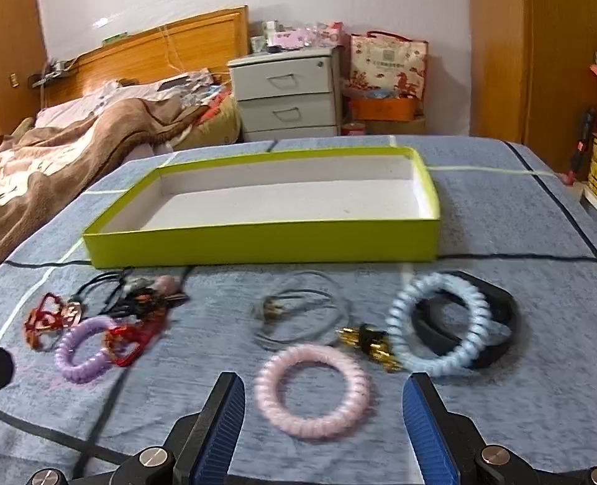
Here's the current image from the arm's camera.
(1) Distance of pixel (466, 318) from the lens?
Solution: 7.8 inches.
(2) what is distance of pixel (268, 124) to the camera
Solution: 57.8 inches.
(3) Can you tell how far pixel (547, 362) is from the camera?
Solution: 6.3 inches.
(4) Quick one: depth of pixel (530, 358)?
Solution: 6.5 inches.
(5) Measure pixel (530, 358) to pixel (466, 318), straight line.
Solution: 1.8 inches.
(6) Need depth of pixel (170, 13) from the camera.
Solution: 67.4 inches.
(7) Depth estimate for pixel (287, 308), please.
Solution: 8.9 inches.
